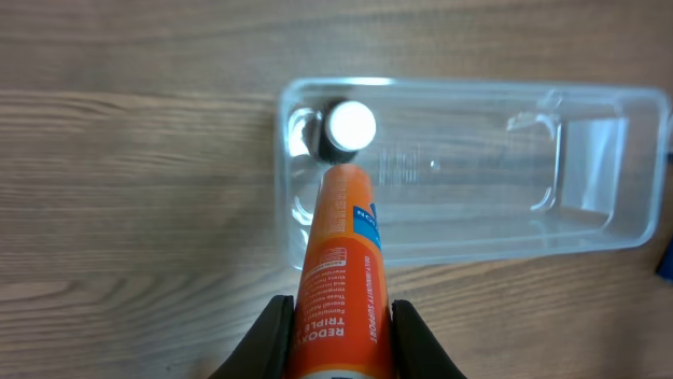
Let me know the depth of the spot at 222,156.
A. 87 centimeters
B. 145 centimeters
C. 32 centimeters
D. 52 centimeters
C.
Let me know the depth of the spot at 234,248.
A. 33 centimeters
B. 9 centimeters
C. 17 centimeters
A.
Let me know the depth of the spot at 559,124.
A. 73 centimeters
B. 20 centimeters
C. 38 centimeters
C.
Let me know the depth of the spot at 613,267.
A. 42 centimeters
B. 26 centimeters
A.
